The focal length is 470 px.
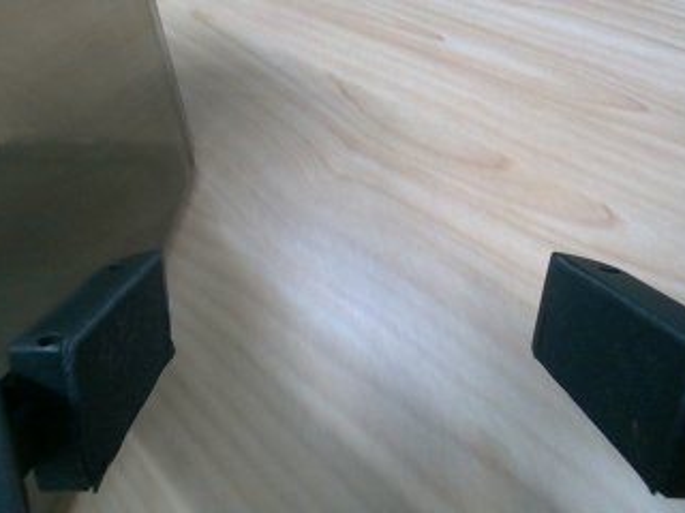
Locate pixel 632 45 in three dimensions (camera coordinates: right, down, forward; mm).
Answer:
(134, -98, 226)

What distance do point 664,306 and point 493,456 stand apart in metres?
0.068

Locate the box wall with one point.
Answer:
(13, 161)

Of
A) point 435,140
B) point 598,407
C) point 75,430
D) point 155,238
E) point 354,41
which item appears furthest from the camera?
point 354,41

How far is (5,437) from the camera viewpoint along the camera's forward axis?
0.050 metres

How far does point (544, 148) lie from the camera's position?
0.626 feet

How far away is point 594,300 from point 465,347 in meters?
0.065

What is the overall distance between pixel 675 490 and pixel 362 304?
96 millimetres

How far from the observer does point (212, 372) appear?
0.143m

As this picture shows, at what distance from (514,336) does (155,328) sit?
106mm

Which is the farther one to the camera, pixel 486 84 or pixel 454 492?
pixel 486 84

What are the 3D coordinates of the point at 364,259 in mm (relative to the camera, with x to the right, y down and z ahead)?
(7, 1, 164)

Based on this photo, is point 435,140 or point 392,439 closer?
point 392,439

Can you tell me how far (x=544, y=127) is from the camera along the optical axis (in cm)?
19.8

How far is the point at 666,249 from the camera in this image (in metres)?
0.160

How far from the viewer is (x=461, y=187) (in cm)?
18.2

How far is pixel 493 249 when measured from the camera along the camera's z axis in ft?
0.539

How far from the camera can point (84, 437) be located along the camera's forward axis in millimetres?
62
